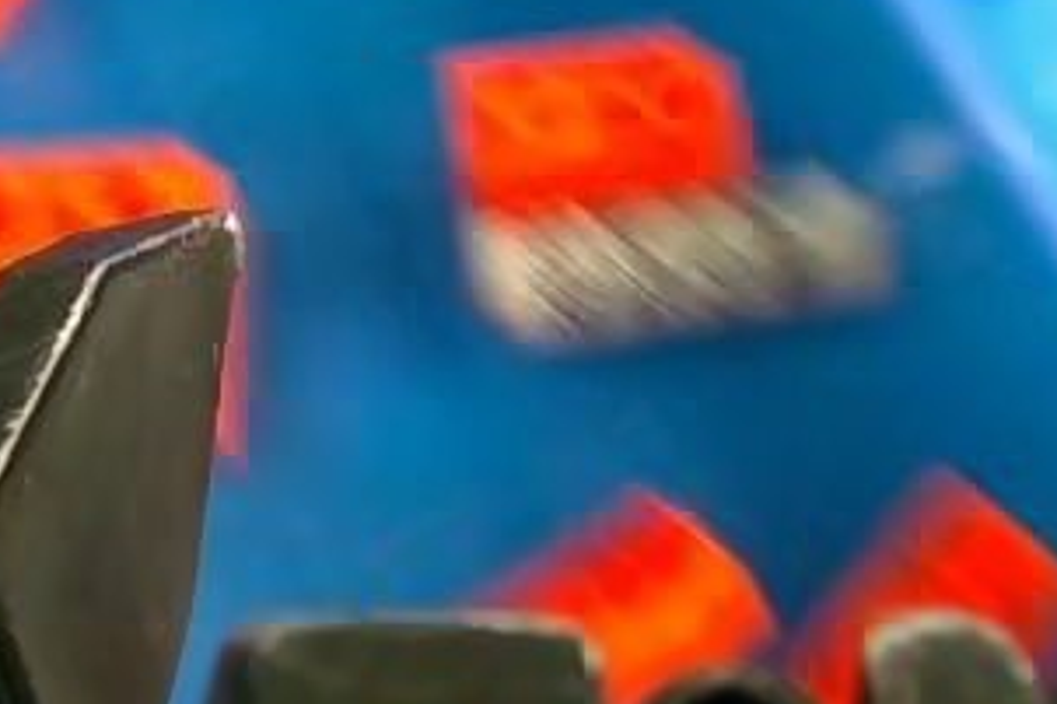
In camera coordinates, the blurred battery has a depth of 6.8in.
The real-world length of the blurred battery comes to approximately 2.1in.
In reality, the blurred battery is 0.7in wide.
